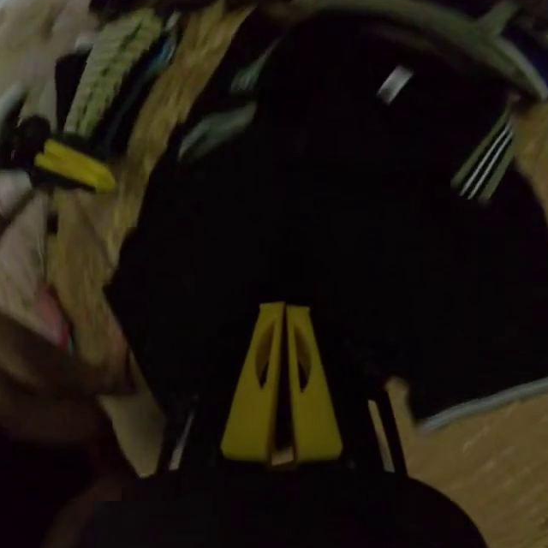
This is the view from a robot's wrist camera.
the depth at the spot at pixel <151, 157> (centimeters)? That's 31.5 cm.
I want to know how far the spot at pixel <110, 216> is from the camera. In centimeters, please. Depth: 40.3 cm.
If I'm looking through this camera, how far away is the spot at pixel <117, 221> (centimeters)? About 38.7 cm.
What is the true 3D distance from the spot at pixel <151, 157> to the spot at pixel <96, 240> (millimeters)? I get 237 mm.
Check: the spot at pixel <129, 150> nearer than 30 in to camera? yes
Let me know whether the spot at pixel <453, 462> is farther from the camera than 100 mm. yes
